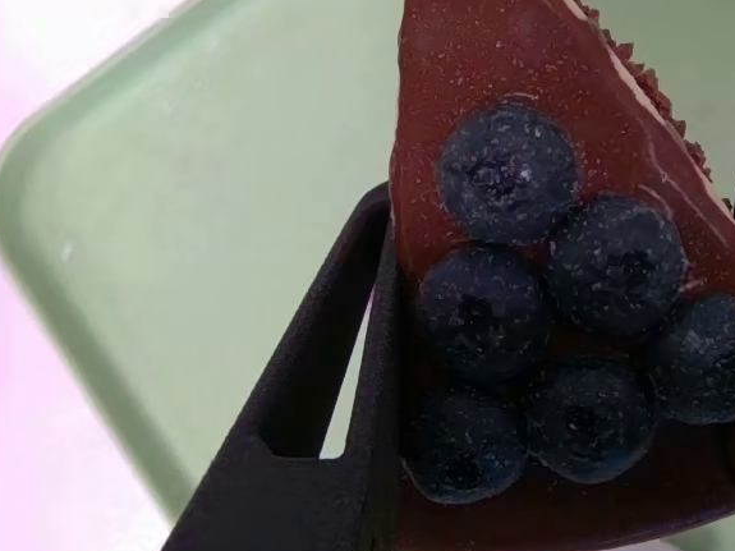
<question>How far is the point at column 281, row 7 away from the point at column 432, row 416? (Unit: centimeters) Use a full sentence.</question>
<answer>The Euclidean distance from the point at column 281, row 7 to the point at column 432, row 416 measures 19.8 centimeters.</answer>
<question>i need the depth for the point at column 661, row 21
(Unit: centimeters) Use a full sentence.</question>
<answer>From where the picture was taken, the point at column 661, row 21 is about 24.5 centimeters away.</answer>
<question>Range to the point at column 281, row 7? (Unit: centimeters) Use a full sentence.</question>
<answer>The z-distance from the camera to the point at column 281, row 7 is 27.4 centimeters.</answer>
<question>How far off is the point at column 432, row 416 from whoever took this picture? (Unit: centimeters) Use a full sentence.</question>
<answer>The camera sees the point at column 432, row 416 at a depth of 11.1 centimeters.</answer>
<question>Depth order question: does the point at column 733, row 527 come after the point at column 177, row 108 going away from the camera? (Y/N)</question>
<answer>N.</answer>
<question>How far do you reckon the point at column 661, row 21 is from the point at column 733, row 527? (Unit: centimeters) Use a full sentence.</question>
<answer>The 3D distance between the point at column 661, row 21 and the point at column 733, row 527 comes to 15.7 centimeters.</answer>
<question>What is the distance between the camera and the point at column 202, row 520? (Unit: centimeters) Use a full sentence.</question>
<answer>From the viewpoint of this photo, the point at column 202, row 520 is 8.4 centimeters away.</answer>
